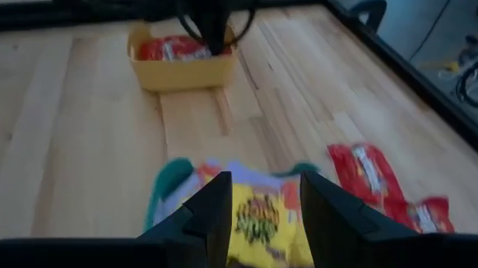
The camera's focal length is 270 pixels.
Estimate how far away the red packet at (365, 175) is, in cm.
30.2
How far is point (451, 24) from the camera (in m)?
2.354
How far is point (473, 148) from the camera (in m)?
0.348
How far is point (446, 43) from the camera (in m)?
2.140
